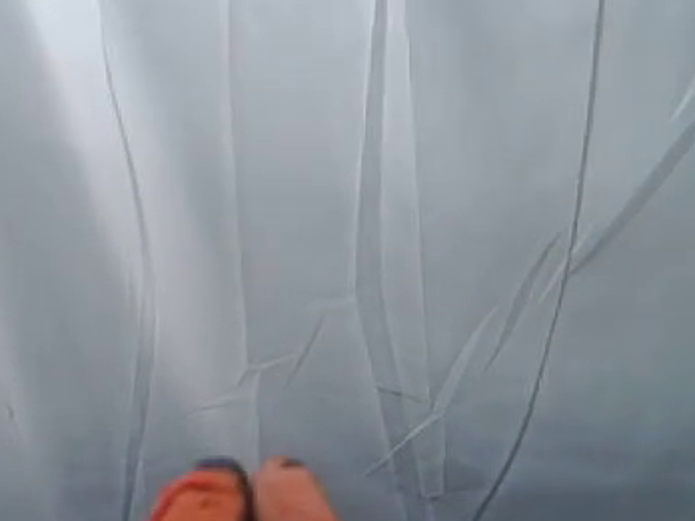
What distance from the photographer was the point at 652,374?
807mm

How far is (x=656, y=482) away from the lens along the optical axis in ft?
2.68

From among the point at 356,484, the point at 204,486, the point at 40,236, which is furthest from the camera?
the point at 356,484

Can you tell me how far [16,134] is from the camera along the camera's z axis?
743mm

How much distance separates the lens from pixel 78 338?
0.77 meters

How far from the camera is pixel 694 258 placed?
796 millimetres

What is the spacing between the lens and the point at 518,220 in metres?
0.79

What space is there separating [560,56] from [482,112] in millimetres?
70

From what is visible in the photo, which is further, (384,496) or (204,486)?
(384,496)

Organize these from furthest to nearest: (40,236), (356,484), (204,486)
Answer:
(356,484) > (40,236) > (204,486)

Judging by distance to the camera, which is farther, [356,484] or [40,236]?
[356,484]

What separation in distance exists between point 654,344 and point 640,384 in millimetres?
34

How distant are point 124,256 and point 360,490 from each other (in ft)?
0.89

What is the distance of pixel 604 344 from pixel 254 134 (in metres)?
0.32

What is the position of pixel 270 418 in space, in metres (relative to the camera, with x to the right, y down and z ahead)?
(-0.063, 0.129, 0.798)

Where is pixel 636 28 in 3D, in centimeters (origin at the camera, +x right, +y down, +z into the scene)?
(21.4, -17.3, 76.8)

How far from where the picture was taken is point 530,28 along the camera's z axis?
0.76 m

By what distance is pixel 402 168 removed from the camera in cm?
77.5

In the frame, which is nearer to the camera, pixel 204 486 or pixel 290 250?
pixel 204 486

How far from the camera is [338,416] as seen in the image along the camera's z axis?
0.80 m

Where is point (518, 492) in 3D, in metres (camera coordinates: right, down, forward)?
(0.137, 0.188, 0.815)

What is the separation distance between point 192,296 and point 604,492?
365 millimetres
